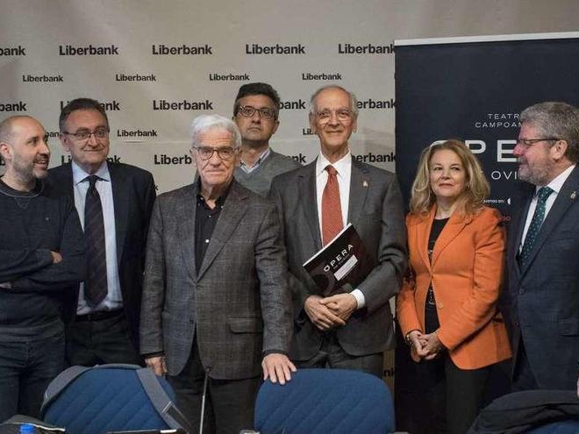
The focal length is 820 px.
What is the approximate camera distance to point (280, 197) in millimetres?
3402

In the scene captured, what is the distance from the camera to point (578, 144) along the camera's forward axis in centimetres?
309

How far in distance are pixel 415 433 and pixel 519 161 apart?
130cm

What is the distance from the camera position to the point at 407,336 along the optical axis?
3.42 meters

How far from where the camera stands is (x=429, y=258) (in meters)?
3.41

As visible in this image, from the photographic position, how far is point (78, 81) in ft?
15.7

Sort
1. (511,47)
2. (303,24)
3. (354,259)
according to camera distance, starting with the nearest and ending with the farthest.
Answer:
(354,259), (511,47), (303,24)

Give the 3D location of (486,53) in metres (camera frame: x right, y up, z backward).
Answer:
(0.93, 0.77, -3.88)

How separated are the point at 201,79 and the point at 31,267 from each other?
6.77 ft

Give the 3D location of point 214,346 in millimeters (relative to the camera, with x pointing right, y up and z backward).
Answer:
(-279, -483, -3050)

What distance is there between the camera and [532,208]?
321 cm

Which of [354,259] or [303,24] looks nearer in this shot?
[354,259]

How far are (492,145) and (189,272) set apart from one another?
1655mm

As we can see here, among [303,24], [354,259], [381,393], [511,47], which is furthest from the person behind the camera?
[303,24]

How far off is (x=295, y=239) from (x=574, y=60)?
1602mm

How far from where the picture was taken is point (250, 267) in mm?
3090

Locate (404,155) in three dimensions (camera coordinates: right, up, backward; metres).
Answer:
(0.55, 0.29, -3.95)

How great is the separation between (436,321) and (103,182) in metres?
1.54

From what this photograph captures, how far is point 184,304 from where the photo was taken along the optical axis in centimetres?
306

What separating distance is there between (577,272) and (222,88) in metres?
2.52

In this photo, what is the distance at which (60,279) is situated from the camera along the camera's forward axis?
10.3 ft

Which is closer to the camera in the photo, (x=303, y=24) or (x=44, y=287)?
(x=44, y=287)

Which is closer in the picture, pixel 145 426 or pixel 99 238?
pixel 145 426
